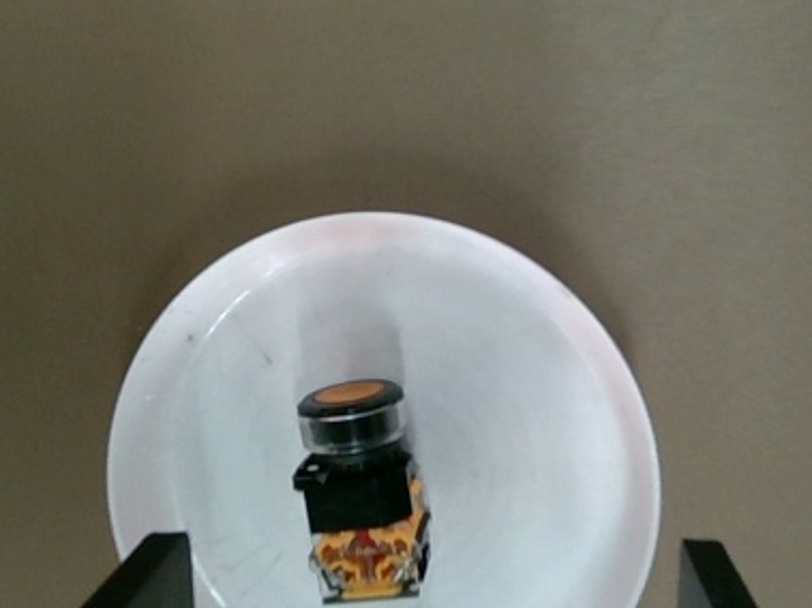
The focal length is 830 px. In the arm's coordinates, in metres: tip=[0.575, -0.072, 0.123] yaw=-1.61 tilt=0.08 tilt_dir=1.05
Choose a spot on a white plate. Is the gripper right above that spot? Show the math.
White plate: at (532, 442)
Where the gripper would land: (486, 406)
Gap right in the image ≈ 0.015 m
Gap up in the image ≈ -0.012 m
Image right, in the arm's axes = (cos(yaw), sin(yaw)) = (cos(-1.61), sin(-1.61)) = (-0.039, -0.999)
Image up, in the arm's axes = (-sin(yaw), cos(yaw)) = (0.999, -0.039)
Move = gap right * image right + gap up * image up = 0.015 * (-0.039, -0.999) + (-0.012) * (0.999, -0.039) = (-0.013, -0.015) m
Goal = tip + move = (0.575, -0.072) + (-0.013, -0.015) = (0.562, -0.087) m
Length of the move = sqrt((-0.013)^2 + (-0.015)^2) = 0.01985 m
Lined up (within 0.02 m)? 0.01985 < 0.02, so yes
